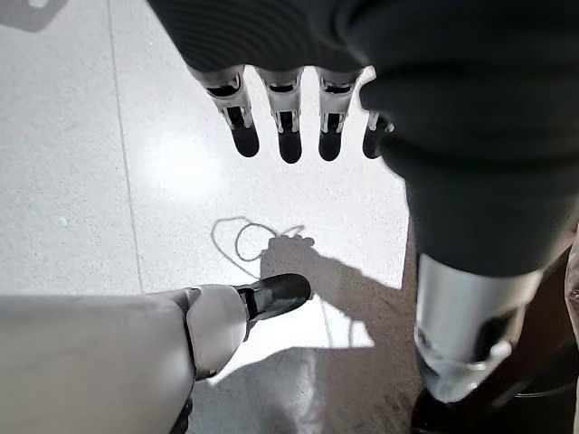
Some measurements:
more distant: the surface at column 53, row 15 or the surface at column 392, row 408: the surface at column 53, row 15
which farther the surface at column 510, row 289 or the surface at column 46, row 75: the surface at column 46, row 75
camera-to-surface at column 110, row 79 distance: 58.5 cm
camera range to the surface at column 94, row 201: 53.1 cm
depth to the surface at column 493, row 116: 4.7 cm
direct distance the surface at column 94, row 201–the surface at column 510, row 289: 63.5 cm
